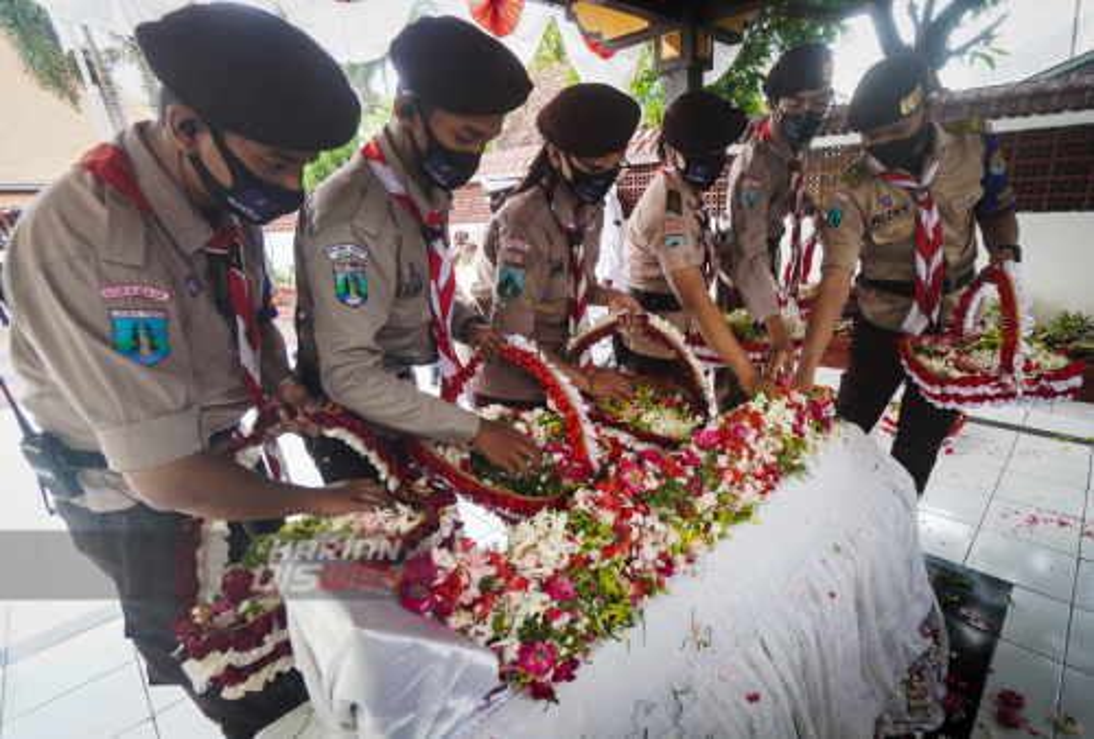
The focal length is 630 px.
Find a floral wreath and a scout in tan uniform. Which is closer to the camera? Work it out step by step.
Floral wreath: at (211, 562), depth ≈ 94.1 cm
Scout in tan uniform: at (401, 245), depth ≈ 117.9 cm
Compare the depths: 94.1 < 117.9
Closer: floral wreath
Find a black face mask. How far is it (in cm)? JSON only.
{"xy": [246, 189], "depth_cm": 96.9}
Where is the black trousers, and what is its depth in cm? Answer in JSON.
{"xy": [880, 390], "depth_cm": 186.5}
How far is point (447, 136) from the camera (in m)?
1.152
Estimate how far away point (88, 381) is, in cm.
84.5
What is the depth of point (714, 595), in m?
1.020
